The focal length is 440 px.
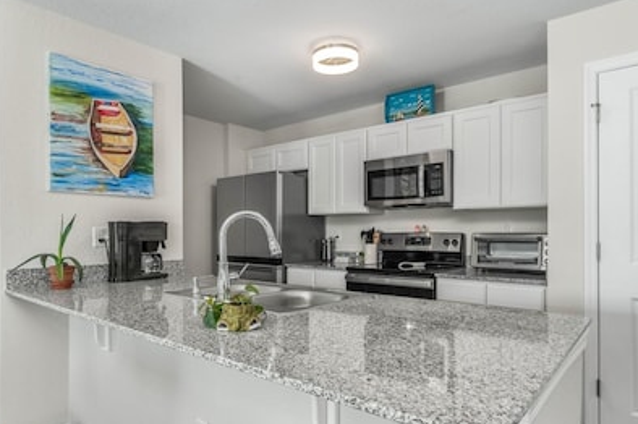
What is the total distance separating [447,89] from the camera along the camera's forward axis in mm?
3803

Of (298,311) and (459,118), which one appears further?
(459,118)

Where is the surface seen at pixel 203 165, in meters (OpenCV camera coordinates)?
(-1.22, -0.47, 4.70)

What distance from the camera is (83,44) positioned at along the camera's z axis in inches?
104

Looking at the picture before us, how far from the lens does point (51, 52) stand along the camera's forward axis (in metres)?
2.50

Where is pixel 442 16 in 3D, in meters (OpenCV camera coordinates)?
(0.71, -1.11, 2.60)

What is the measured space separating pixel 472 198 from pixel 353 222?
4.38 ft

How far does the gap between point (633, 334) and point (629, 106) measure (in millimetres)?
1195

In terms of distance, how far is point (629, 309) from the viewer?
232cm

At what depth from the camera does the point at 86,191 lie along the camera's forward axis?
102 inches

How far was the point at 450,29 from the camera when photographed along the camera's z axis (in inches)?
109

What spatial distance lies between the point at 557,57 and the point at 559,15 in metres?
0.22

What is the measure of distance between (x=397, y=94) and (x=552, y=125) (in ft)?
4.92

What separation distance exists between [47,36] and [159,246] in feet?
4.32

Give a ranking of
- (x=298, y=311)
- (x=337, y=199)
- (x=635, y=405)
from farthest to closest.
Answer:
(x=337, y=199) > (x=635, y=405) > (x=298, y=311)

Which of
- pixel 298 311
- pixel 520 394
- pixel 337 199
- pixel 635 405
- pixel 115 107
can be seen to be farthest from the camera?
pixel 337 199

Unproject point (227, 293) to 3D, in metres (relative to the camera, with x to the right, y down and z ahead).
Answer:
(-0.33, 0.29, 1.56)

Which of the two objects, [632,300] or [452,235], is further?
[452,235]

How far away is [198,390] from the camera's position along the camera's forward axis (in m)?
1.62

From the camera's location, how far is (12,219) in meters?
2.31

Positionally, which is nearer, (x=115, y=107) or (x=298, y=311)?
(x=298, y=311)

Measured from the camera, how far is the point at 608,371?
2364mm

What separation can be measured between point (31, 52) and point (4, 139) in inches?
19.9
